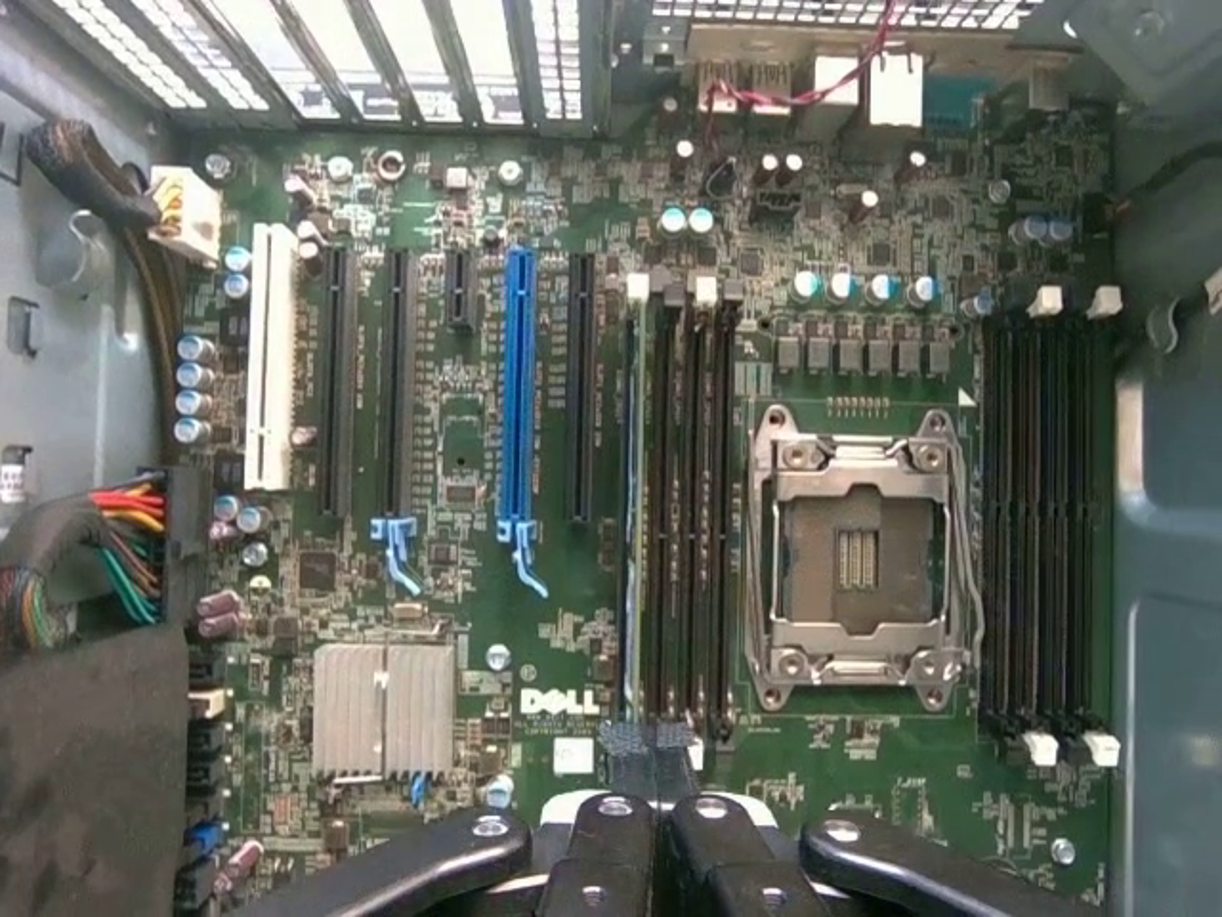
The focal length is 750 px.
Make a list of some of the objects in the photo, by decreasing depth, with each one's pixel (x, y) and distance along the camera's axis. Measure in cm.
green computer motherboard: [854, 277]; 26.3 cm
silver heatsink: [388, 711]; 24.6 cm
multicolored wire bundle: [125, 524]; 22.2 cm
black cable: [71, 155]; 19.3 cm
black cable: [41, 537]; 18.8 cm

